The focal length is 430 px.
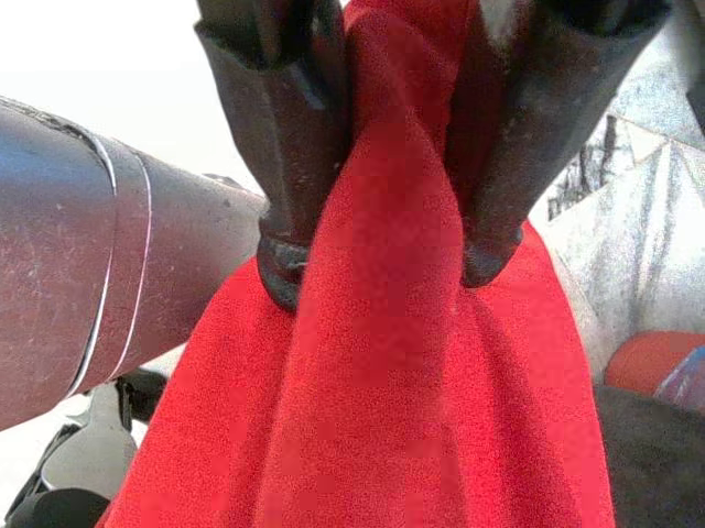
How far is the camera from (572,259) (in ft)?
2.340

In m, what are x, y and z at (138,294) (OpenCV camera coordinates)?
(-0.064, 0.007, 0.127)

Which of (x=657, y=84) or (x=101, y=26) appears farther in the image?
(x=657, y=84)

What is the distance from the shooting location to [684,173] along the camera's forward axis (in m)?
0.740

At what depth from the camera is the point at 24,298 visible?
93 mm

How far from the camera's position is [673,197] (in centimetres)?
73.9

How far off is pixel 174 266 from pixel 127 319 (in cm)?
2.3

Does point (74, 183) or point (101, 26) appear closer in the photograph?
point (74, 183)

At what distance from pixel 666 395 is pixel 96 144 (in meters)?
0.686

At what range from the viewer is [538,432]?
0.264 feet

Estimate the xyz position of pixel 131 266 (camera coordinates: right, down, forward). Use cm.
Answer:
(-6.3, -0.1, 12.2)

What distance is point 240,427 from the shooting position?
0.076 meters

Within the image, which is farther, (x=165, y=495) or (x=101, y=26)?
(x=101, y=26)

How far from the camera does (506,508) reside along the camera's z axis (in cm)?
7.4

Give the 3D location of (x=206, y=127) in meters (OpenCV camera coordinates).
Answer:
(-0.202, -0.193, 0.587)

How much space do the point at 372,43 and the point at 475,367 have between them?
6.1cm

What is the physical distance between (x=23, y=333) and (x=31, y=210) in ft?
0.090

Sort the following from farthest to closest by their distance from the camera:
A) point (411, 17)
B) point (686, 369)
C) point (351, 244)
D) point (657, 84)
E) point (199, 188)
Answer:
point (657, 84)
point (686, 369)
point (199, 188)
point (411, 17)
point (351, 244)

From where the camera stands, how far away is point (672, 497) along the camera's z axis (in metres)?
0.343

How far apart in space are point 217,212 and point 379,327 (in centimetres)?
13.0

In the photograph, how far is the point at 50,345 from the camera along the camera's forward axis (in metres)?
0.103

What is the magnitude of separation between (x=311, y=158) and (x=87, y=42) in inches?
26.25

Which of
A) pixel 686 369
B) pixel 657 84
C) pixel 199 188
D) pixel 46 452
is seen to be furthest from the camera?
pixel 657 84
